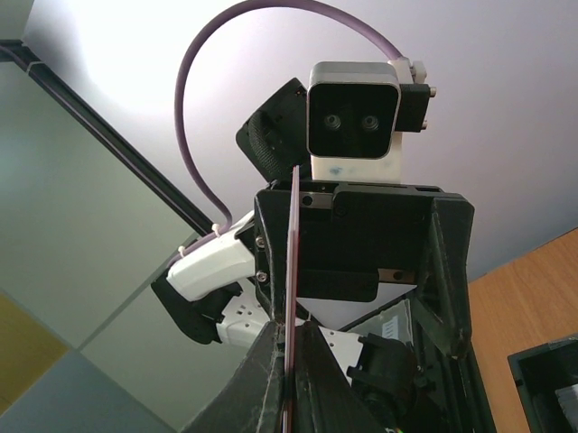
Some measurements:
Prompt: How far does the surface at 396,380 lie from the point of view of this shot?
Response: 407 millimeters

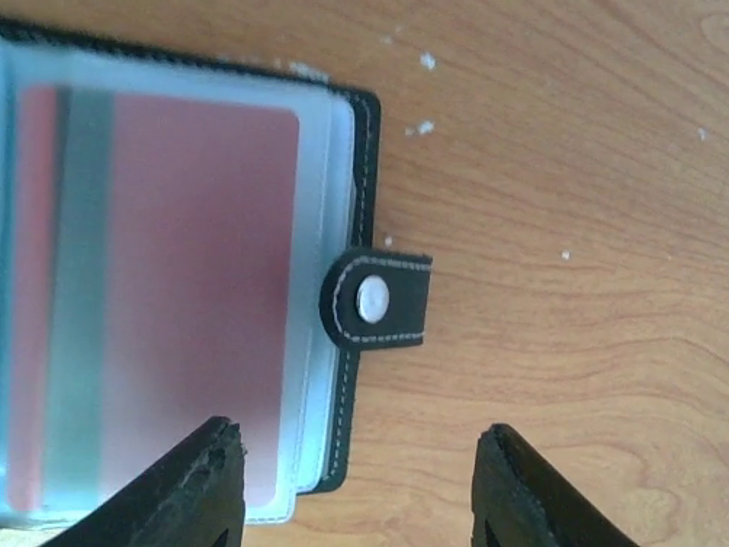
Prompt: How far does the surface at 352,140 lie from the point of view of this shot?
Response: 135 millimeters

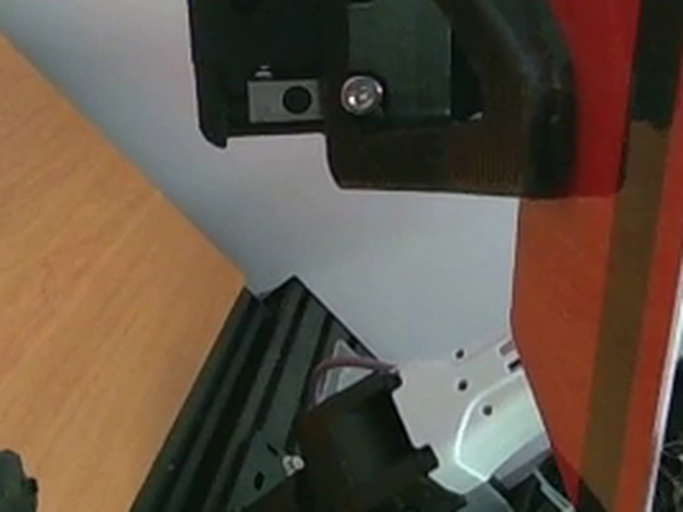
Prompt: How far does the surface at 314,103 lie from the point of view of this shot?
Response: 200 millimeters

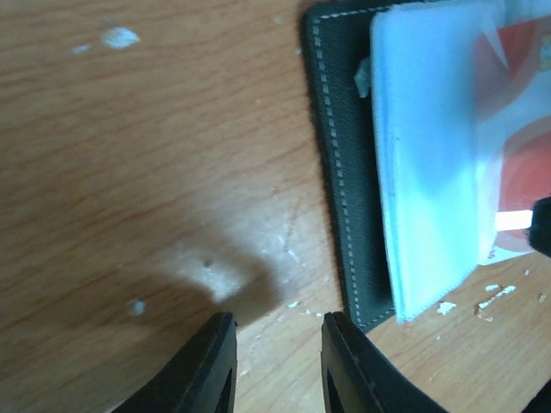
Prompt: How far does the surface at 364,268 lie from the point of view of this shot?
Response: 115 millimeters

